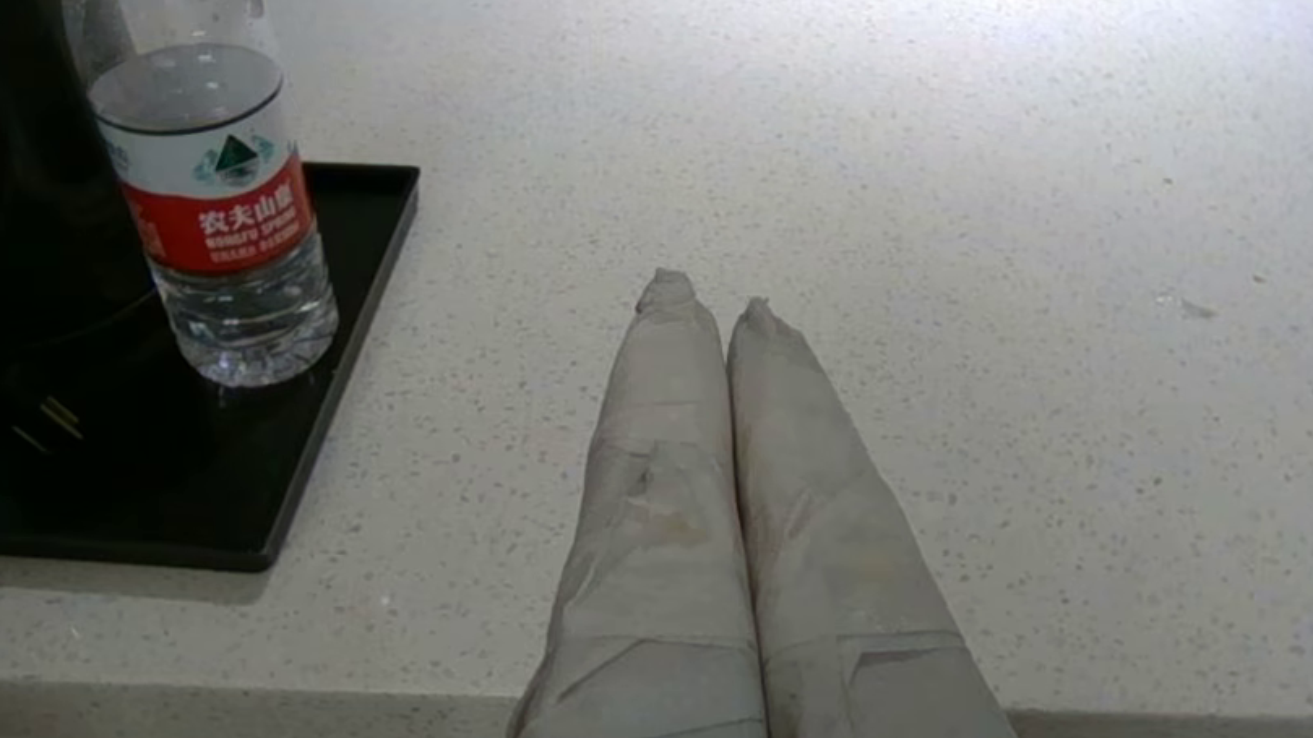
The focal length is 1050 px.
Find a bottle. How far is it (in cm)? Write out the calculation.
Pixel: (169, 36)
Edge pixels: (97, 127), (280, 68)
Size in pixels = √((280 - 97)² + (127 - 68)²) = 192 px
Actual size ≈ 6.3 cm
Distance = focal length × actual size / size in pixels = 1050 × 6.3 / 192 = 34.5 cm
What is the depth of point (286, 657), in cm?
34.3
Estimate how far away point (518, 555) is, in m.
0.371
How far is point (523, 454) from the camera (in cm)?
40.5
